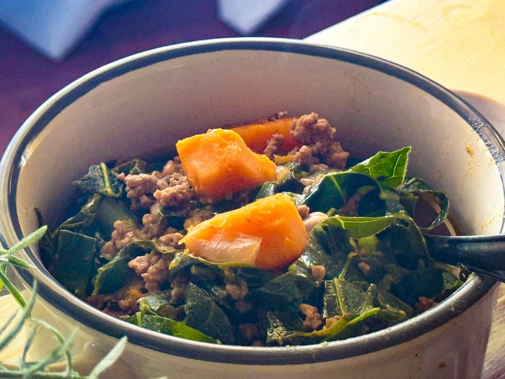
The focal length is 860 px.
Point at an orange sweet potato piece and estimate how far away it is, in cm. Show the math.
Location: (251, 235)
Edge pixels: (182, 242), (304, 229)
Span in the image = √((304 − 182)² + (242 − 229)²) = 123 px
Actual span ≈ 3.0 cm
Depth = focal length × actual span / span in the image = 860 × 3.0 / 123 = 21.0 cm
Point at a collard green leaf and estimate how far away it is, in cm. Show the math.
Location: (295, 336)
Edge pixels: (266, 333), (376, 315)
Span in the image = √((376 − 266)² + (333 − 315)²) = 111 px
Actual span ≈ 2.5 cm
Depth = focal length × actual span / span in the image = 860 × 2.5 / 111 = 19.4 cm
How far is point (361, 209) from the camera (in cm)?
23.5
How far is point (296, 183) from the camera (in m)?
0.24
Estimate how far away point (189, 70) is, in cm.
26.3
